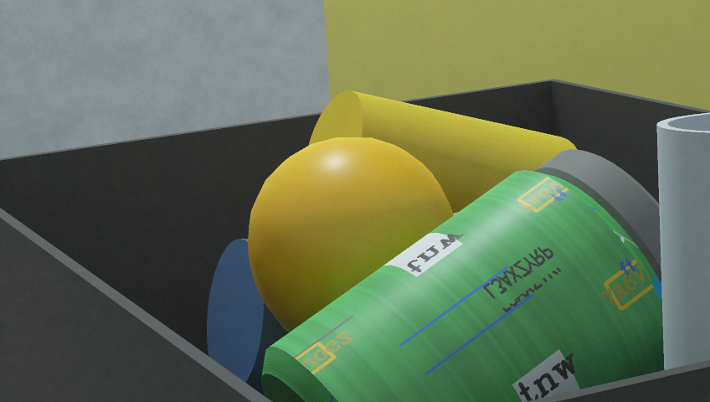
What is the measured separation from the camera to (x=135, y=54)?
320.0 cm

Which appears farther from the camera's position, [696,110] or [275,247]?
[696,110]

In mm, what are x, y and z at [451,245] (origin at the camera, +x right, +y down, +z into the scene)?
(30, 14, 543)

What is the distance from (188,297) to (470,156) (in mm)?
160

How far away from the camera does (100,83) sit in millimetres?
3216

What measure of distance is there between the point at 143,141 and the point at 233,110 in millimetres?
2461

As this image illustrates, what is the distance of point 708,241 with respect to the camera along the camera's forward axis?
47.8 centimetres

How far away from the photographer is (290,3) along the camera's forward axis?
316.3 centimetres

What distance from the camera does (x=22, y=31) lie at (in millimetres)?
3204

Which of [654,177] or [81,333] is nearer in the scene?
[81,333]

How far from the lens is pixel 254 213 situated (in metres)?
0.63

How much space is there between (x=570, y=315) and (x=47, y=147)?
110.21 inches

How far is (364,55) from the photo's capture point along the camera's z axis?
1745 mm

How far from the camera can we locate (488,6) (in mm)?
1722

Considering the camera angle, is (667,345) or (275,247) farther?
(275,247)

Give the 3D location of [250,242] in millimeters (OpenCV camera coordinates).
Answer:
(-38, 15, 630)

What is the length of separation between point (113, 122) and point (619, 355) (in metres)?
2.75
